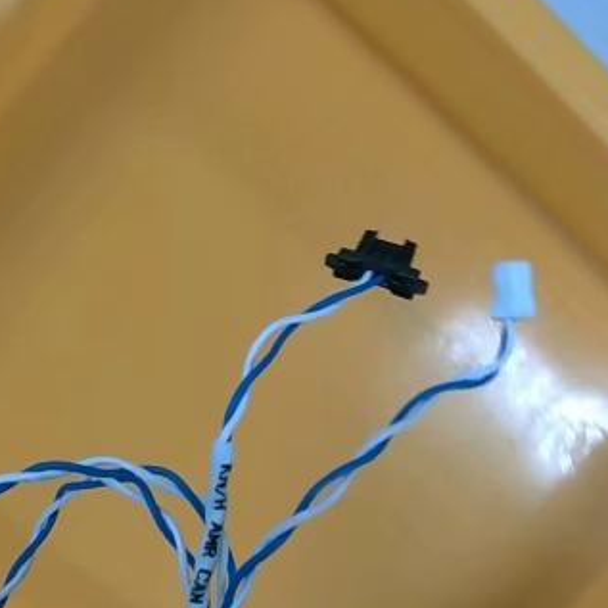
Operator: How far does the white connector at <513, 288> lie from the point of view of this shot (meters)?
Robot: ~0.289 m
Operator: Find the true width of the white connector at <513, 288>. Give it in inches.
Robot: ~0.6 in
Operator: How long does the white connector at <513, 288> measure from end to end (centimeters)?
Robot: ~2.2 cm
